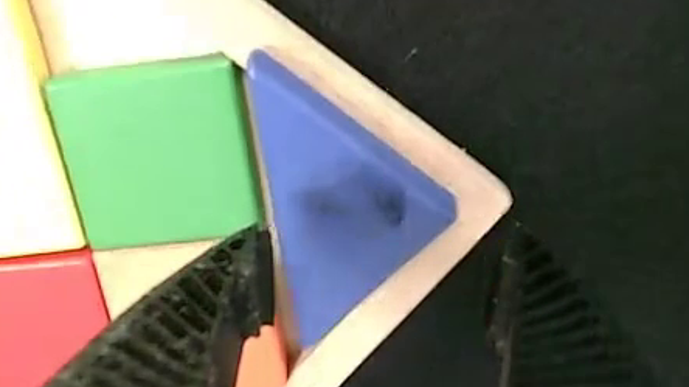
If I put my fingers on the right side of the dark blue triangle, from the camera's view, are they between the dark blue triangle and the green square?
no
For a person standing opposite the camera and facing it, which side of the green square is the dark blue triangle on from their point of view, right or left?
left
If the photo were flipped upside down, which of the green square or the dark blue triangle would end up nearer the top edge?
the dark blue triangle
